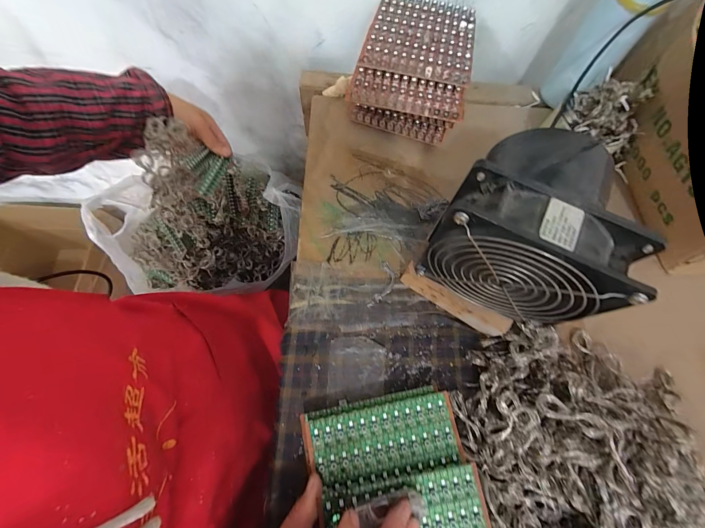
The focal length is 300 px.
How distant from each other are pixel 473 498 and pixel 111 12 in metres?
0.721

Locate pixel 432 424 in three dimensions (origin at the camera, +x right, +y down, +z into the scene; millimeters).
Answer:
(69, 138, 259)

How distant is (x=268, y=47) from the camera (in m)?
0.461

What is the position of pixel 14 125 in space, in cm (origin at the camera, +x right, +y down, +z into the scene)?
(-33.8, -13.9, 30.1)

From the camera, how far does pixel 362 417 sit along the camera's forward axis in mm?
259

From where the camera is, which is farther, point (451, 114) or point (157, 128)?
point (157, 128)

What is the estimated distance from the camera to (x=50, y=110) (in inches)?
12.56

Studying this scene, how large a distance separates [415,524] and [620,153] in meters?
0.463

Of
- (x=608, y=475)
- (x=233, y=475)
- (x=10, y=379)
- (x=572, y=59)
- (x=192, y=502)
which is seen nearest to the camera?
(x=10, y=379)

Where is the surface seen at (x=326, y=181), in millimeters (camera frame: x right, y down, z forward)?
(-32, -100, 367)

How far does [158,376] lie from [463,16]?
51.7 centimetres

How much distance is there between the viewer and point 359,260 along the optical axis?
0.333 meters

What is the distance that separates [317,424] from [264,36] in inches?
20.57

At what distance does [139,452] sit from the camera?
187 millimetres

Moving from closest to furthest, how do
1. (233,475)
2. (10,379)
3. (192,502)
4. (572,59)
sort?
1. (10,379)
2. (192,502)
3. (233,475)
4. (572,59)

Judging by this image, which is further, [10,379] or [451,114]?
[451,114]

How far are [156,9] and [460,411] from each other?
2.095 ft

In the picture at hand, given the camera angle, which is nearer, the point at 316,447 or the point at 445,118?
the point at 316,447

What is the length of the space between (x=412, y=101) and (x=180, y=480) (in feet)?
1.394

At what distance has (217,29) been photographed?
1.456 ft

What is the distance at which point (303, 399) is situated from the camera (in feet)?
0.930

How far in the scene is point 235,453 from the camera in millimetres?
304

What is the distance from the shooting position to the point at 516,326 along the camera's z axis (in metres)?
0.295
